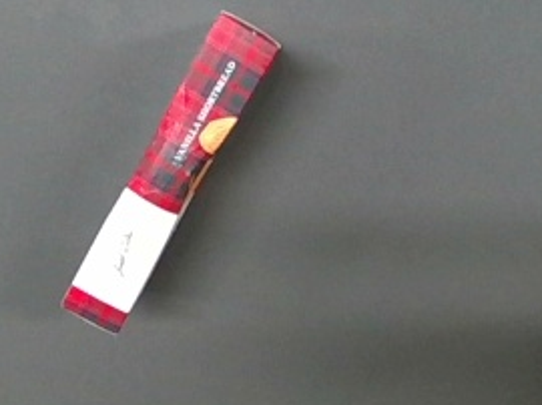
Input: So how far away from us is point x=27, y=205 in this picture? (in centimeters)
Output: 55.7 centimeters
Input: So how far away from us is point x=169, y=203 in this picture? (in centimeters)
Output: 47.9 centimeters
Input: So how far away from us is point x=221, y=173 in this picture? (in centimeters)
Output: 56.1 centimeters
